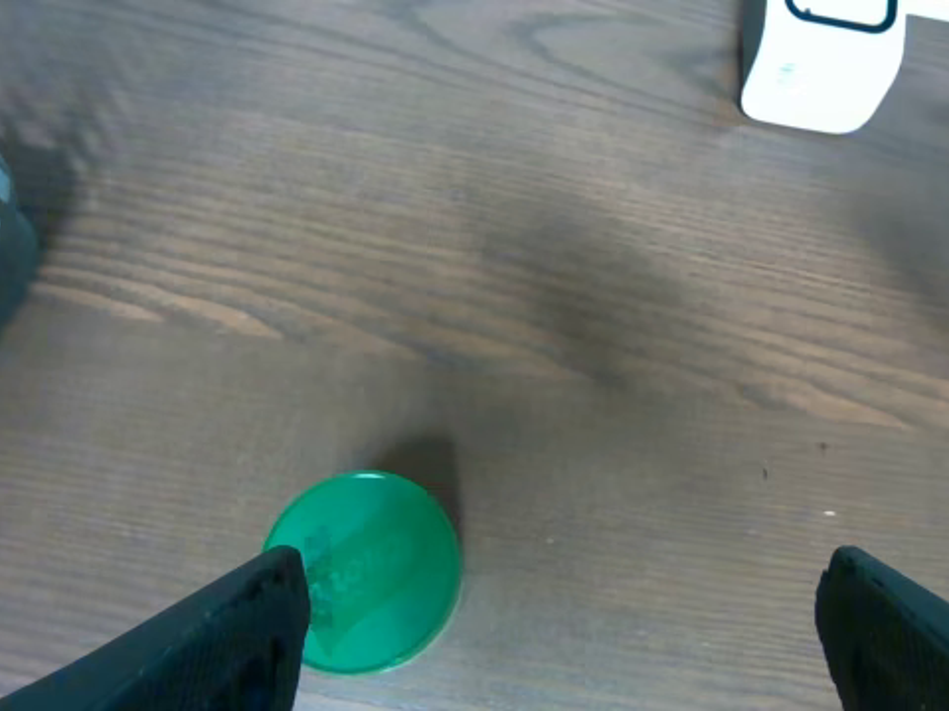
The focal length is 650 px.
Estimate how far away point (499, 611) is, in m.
0.287
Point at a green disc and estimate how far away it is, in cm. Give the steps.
Location: (366, 526)
Endpoints: (338, 476), (402, 663)
Span in the image = sqrt((402 - 338)^2 + (663 - 476)^2) = 198 px
Physical span: about 6.4 cm
Depth = focal length * physical span / span in the image = 650 * 6.4 / 198 = 21.0 cm
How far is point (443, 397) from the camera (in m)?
0.323
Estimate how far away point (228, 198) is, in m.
0.352
